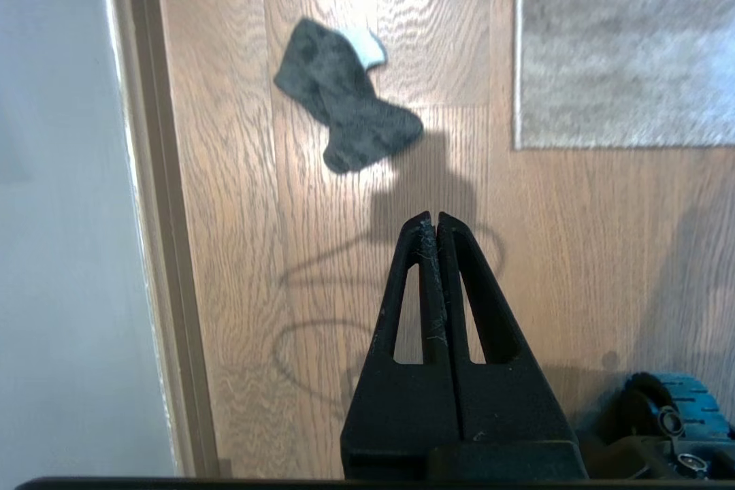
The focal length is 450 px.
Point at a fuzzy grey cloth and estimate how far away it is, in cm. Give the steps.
Pixel: (322, 77)
Endpoints: (286, 48), (386, 156)
Span in the image = √((386 − 286)² + (156 − 48)²) = 147 px
Actual span ≈ 15.8 cm
Distance from the camera = focal length × actual span / span in the image = 450 × 15.8 / 147 = 48.4 cm
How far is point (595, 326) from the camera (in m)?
0.58
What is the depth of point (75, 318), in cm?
38.3
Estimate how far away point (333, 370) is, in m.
0.60
